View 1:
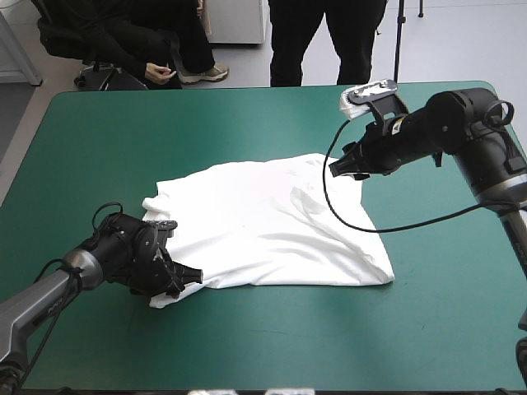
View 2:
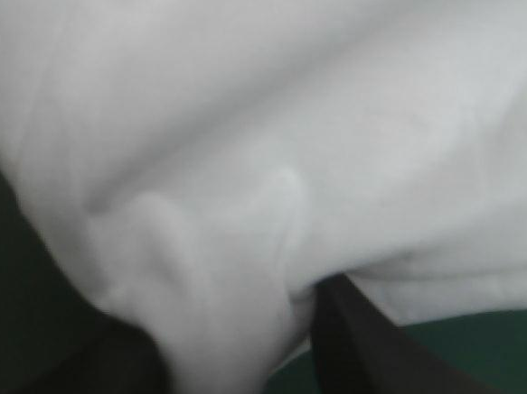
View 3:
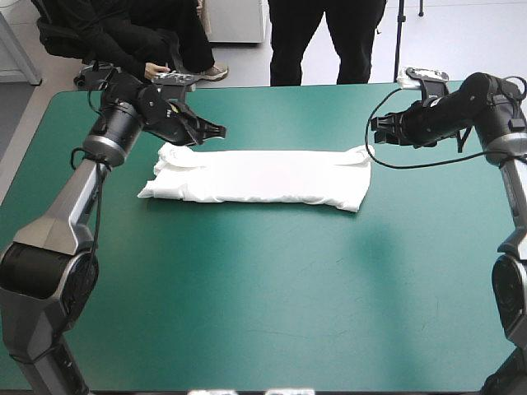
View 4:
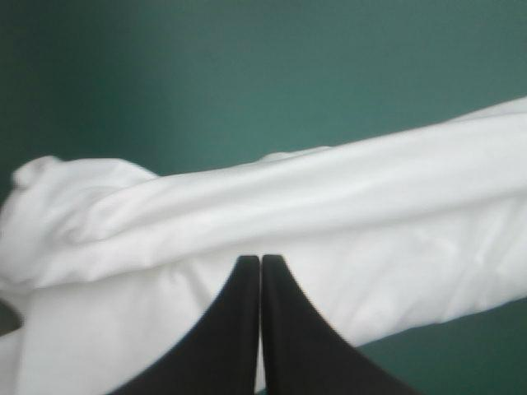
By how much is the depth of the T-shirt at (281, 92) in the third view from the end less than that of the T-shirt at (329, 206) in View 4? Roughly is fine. 0.16m
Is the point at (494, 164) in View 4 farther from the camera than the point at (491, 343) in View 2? yes
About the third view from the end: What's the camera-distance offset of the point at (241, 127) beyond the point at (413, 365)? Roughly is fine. 0.03m
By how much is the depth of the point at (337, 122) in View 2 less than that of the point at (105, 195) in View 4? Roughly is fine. 0.15m
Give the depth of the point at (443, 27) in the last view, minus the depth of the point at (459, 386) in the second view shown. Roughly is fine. 0.25m
